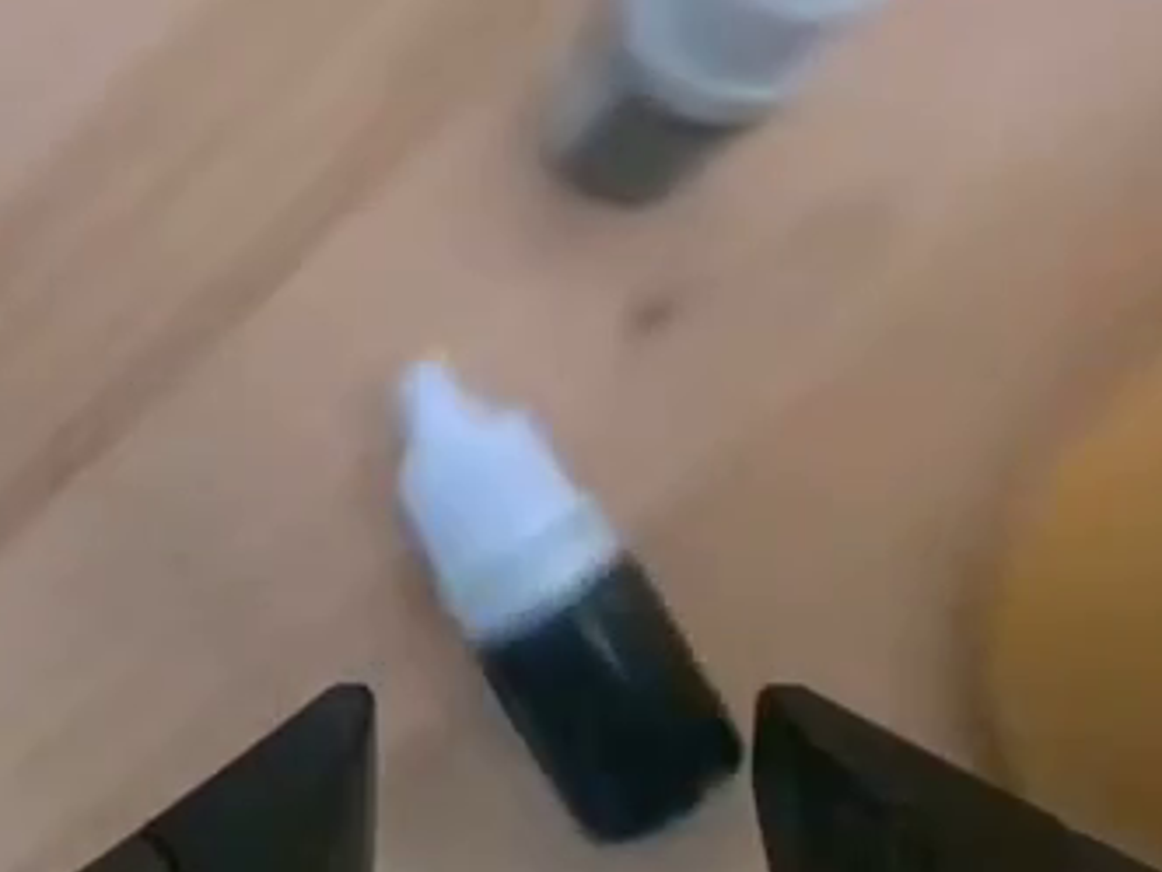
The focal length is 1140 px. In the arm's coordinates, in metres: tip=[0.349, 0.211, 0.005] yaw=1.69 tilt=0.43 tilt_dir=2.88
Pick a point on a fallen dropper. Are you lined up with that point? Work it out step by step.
Fallen dropper: at (554, 653)
Where the gripper would land: (545, 753)
Error right in the picture: about 0.000 m
Error up in the picture: about 0.010 m
Picture right, in the arm's axes = (cos(yaw), sin(yaw)) = (cos(1.69), sin(1.69)) = (-0.119, 0.993)
Picture up, in the arm's axes = (-sin(yaw), cos(yaw)) = (-0.993, -0.119)
Move = error right * picture right + error up * picture up = 0.000 * (-0.119, 0.993) + 0.010 * (-0.993, -0.119) = (-0.010, -0.001) m
Goal = tip + move = (0.349, 0.211) + (-0.010, -0.001) = (0.339, 0.210) m
Length of the move = sqrt((-0.010)^2 + (-0.001)^2) = 0.010 m
Lined up (within 0.02 m)? 0.010 < 0.02, so yes
